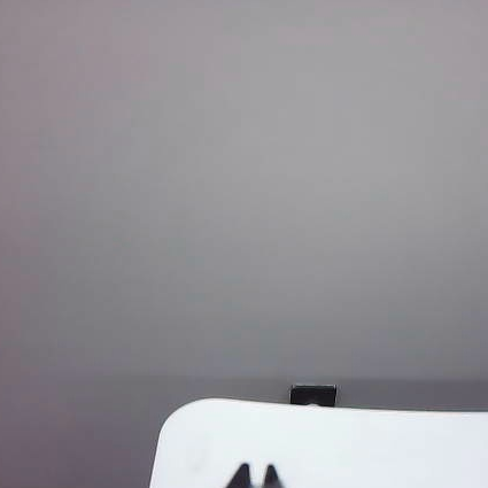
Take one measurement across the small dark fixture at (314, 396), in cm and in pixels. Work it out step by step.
Real size ≈ 8.8 cm
Edges: (289, 396), (335, 396)
Size in pixels = 335 - 289 = 46 px
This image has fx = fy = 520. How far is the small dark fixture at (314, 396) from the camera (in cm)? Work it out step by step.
Distance = focal length × real size / size in pixels = 520 × 8.8 / 46 = 99.5 cm
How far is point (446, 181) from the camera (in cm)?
80.5
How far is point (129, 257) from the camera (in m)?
0.824
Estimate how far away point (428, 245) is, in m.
0.857
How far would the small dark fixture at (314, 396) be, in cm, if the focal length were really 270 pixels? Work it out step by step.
Distance = focal length × real size / size in pixels = 270 × 8.8 / 46 = 51.7 cm
